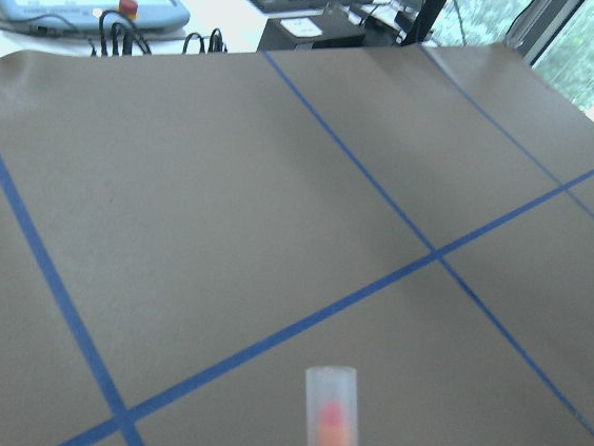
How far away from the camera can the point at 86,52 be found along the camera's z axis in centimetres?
74.4

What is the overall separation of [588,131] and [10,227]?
1.15 meters

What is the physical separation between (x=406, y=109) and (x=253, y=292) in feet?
1.62

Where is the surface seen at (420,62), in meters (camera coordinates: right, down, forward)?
(0.245, -0.318, 0.969)

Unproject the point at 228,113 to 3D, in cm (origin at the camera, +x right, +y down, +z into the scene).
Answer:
(-8.7, -13.8, 61.7)

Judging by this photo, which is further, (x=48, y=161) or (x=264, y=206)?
(x=264, y=206)

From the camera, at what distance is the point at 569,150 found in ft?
3.20

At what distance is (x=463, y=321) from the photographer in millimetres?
536

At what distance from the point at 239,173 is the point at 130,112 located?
13.9cm

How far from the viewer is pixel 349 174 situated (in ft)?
2.07

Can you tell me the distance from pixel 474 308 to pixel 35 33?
28.50 inches

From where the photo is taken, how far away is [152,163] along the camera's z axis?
509mm

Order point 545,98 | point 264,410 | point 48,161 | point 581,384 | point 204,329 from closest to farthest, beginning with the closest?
point 264,410 → point 204,329 → point 48,161 → point 581,384 → point 545,98

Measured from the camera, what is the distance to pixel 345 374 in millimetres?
168

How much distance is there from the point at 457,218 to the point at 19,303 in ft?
1.72

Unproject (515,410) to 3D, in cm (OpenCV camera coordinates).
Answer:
(21.6, 18.5, 48.1)

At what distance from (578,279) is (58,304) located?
0.65 metres

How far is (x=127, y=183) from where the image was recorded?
478 mm

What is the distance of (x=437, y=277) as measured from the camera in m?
0.57

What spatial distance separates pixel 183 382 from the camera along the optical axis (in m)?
0.37

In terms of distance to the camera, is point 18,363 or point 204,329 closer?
point 18,363

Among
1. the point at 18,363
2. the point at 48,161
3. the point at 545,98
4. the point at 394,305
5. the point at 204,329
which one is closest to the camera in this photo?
the point at 18,363

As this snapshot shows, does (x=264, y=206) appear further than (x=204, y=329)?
Yes
